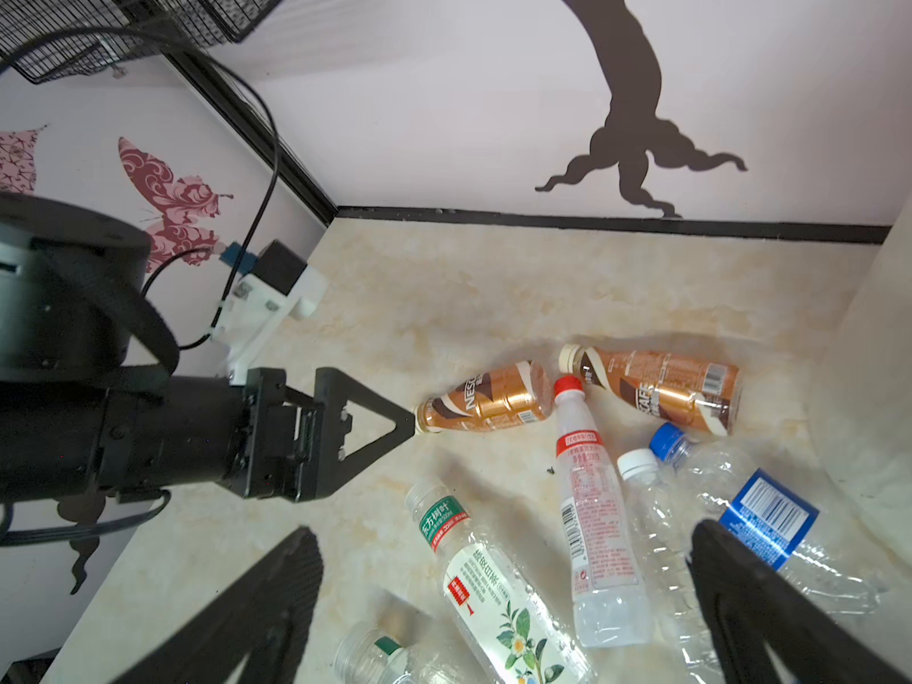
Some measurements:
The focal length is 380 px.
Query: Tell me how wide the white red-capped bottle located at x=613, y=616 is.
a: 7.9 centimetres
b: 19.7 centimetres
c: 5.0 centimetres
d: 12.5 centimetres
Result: c
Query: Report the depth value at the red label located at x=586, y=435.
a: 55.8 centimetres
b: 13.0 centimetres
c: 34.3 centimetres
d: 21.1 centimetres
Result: c
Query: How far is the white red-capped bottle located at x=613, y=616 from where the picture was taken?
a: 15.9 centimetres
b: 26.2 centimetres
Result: b
